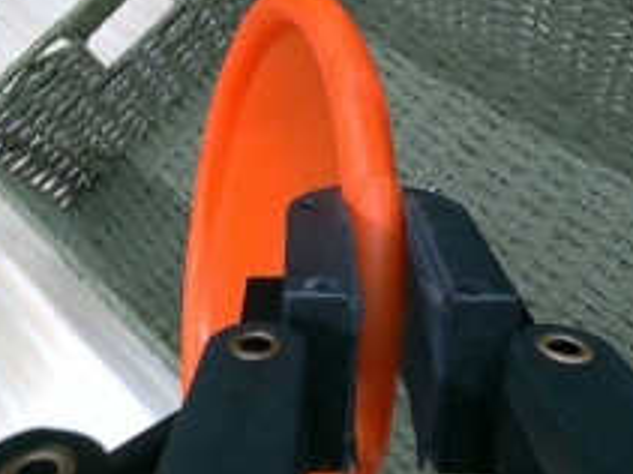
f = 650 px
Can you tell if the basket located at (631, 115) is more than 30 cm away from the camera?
Yep
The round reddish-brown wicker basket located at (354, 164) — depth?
Not in this picture
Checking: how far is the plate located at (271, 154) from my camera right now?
Approximately 20.8 cm
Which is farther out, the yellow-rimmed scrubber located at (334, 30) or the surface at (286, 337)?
Not in frame
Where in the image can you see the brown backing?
Not in view
